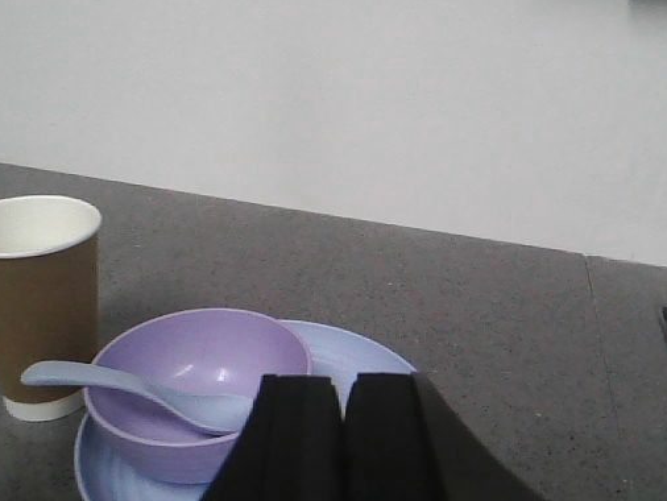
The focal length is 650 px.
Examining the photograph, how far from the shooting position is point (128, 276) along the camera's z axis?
24.54 inches

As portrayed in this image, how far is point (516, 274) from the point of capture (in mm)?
659

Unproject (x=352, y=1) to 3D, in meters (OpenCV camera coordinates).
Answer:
(0.020, -0.256, 0.674)

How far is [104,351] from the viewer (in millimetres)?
415

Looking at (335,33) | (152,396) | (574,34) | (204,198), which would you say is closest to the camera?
(152,396)

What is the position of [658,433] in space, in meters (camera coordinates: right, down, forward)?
(0.228, 0.128, 0.459)

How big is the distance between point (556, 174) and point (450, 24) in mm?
192

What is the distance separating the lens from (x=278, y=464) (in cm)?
8.7

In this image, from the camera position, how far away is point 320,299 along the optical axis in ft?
1.961

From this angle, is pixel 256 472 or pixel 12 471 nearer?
pixel 256 472

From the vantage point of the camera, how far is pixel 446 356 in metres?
0.528

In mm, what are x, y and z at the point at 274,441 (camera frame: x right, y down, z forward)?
(-8, 27, 92)

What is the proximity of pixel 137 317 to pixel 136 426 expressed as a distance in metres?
0.169

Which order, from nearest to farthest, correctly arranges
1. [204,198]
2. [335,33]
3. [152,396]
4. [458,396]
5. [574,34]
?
[152,396]
[458,396]
[574,34]
[335,33]
[204,198]

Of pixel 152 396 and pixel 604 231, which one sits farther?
pixel 604 231

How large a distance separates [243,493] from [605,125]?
25.94 inches

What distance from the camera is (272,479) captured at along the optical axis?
84 mm

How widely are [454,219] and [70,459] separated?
1.556ft

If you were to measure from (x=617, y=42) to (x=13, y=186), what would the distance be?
0.692 m

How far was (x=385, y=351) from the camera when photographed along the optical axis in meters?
0.478

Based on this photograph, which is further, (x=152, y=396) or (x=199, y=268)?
(x=199, y=268)

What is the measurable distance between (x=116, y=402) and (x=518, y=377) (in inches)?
11.64

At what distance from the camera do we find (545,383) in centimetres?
50.2
